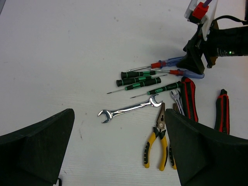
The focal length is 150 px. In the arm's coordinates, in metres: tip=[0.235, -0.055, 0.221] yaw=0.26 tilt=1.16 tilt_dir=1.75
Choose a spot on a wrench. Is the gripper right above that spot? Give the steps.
Wrench: pixel (130, 109)
Spot straight below the gripper: (107, 126)
Offset right in the image ~ 0.054 m
Offset up in the image ~ 0.045 m
Image right, in the arm's axes = (cos(yaw), sin(yaw)) = (cos(0.26), sin(0.26)) = (0.966, 0.257)
Image up, in the arm's axes = (-sin(yaw), cos(yaw)) = (-0.257, 0.966)
Move = offset right * image right + offset up * image up = 0.054 * (0.966, 0.257) + 0.045 * (-0.257, 0.966) = (0.041, 0.057) m
Goal = tip + move = (0.235, -0.055) + (0.041, 0.057) = (0.276, 0.002) m
Length of the move = sqrt(0.041**2 + 0.057**2) = 0.070 m
Lined up (within 0.02 m)? 0.070 >= 0.02, so no
